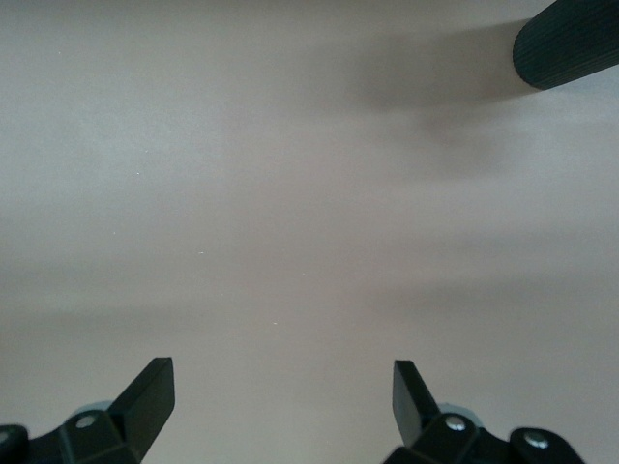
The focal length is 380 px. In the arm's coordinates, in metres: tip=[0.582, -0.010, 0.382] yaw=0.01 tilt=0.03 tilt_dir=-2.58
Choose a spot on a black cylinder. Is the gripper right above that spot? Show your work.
Black cylinder: pixel (571, 43)
Spot straight below the gripper: (307, 240)
Gap right in the picture ~ 0.279 m
Gap up in the picture ~ 0.222 m
Picture right, in the arm's axes = (cos(yaw), sin(yaw)) = (cos(0.01), sin(0.01)) = (1.000, 0.010)
Picture up, in the arm's axes = (-sin(yaw), cos(yaw)) = (-0.010, 1.000)
Move = gap right * picture right + gap up * picture up = 0.279 * (1.000, 0.010) + 0.222 * (-0.010, 1.000) = (0.277, 0.225) m
Goal = tip + move = (0.582, -0.010) + (0.277, 0.225) = (0.859, 0.215) m
Length of the move = sqrt(0.277**2 + 0.225**2) = 0.357 m
Lined up (within 0.02 m)? 0.357 >= 0.02, so no
